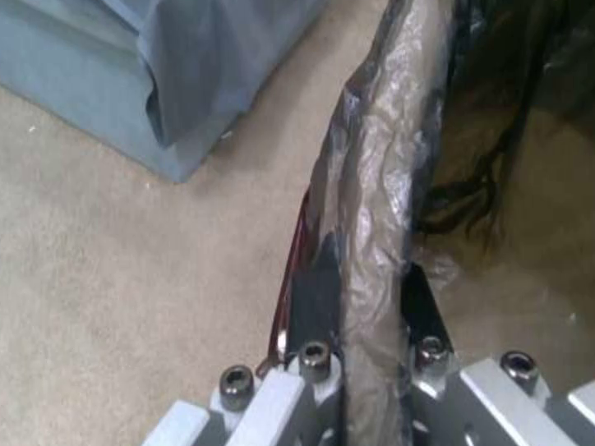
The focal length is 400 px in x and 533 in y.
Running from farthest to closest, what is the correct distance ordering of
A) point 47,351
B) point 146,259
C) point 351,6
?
point 351,6
point 146,259
point 47,351

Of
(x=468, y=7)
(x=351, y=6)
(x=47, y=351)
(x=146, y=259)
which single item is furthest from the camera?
(x=351, y=6)

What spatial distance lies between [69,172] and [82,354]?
23.8cm

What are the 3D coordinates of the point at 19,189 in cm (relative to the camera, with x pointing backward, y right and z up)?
(-59.1, -40.0, 3.6)

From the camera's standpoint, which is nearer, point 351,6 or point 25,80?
point 25,80

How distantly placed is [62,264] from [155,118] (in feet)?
0.683

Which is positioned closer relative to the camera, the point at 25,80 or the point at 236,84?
the point at 236,84

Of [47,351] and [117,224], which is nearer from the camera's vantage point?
[47,351]

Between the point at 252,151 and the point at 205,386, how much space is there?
0.330m

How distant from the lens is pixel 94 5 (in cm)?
47.0

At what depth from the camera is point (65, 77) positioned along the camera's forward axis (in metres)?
0.599

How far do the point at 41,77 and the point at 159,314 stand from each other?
0.339m

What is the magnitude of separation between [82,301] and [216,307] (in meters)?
0.173

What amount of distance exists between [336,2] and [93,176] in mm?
649

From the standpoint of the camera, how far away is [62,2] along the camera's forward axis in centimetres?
49.2

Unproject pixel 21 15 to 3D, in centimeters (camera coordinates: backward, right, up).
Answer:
(-55.6, -36.9, 20.9)

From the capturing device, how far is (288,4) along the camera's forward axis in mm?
651

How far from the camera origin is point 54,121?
0.677 m

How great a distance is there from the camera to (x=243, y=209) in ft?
2.112

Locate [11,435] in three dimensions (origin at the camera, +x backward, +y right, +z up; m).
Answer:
(-0.433, -0.307, -0.172)

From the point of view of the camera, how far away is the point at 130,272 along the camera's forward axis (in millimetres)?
566

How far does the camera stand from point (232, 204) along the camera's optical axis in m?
0.648

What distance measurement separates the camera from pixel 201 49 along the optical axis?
0.483 m
